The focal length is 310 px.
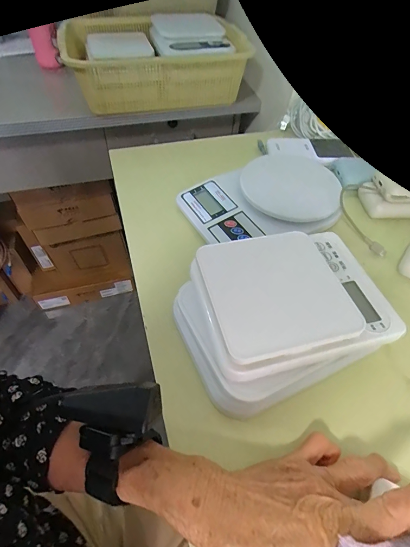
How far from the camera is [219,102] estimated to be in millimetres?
682

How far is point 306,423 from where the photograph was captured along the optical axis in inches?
11.03

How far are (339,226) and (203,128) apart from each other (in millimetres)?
475

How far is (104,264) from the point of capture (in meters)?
1.170

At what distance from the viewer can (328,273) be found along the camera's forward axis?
0.308 meters

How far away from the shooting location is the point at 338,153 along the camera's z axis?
1.762 ft

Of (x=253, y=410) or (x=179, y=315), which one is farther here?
(x=179, y=315)

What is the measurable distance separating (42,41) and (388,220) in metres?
0.829

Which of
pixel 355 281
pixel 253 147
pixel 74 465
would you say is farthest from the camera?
pixel 253 147

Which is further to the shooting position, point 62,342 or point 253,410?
point 62,342

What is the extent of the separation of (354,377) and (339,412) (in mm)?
40

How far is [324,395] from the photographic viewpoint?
0.292 meters

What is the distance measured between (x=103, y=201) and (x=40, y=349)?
2.065 feet

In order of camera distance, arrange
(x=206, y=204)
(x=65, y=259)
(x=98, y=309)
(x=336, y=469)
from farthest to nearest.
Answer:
(x=98, y=309) > (x=65, y=259) > (x=206, y=204) > (x=336, y=469)

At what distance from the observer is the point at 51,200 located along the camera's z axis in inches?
33.51

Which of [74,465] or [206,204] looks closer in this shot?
[74,465]

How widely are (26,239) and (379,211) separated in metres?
1.061

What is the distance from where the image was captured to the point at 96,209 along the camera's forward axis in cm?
95.3

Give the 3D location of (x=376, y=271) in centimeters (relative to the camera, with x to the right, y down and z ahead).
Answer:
(21.6, -0.2, 39.5)

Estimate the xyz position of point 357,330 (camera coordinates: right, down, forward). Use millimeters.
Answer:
(129, 48, 266)

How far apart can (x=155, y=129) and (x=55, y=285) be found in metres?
0.747

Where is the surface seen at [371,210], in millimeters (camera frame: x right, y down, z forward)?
(240, -91, 450)

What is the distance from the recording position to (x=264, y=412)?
0.283 metres
